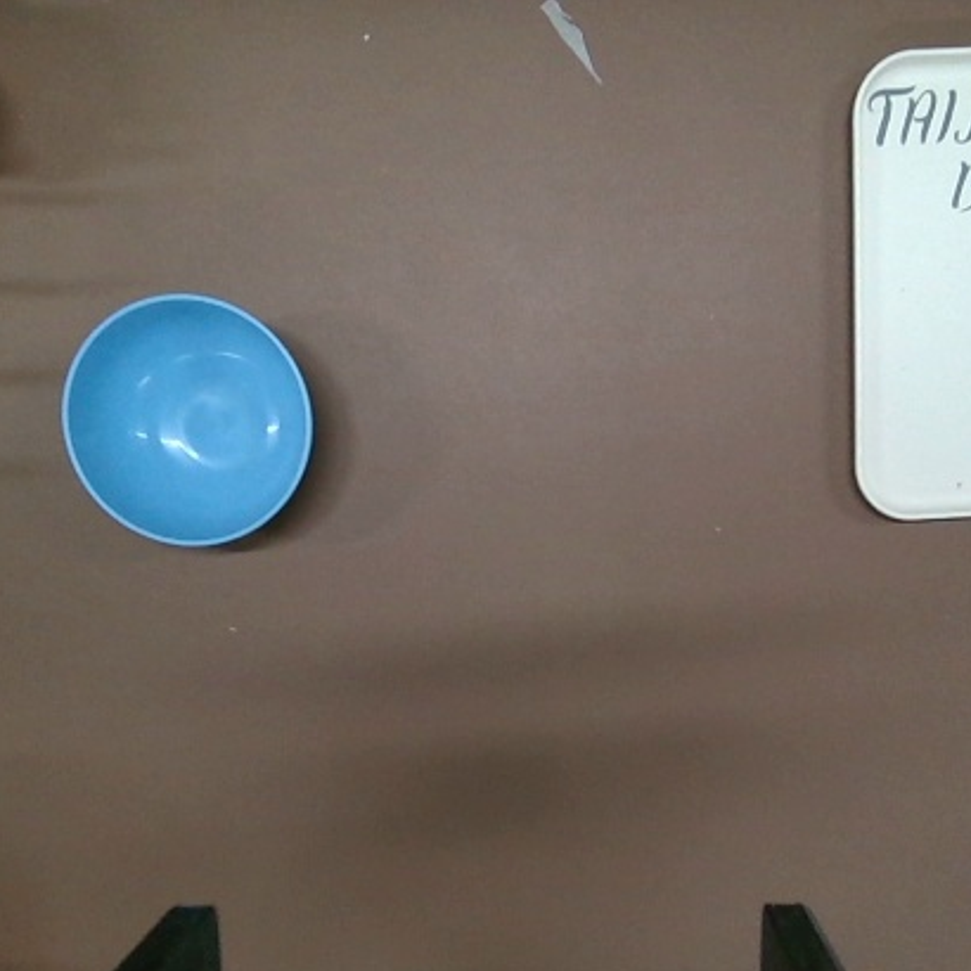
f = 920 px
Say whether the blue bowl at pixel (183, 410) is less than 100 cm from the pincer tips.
Yep
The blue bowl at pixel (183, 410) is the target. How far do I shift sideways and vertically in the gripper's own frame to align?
Left: 20.4 cm and up: 12.6 cm
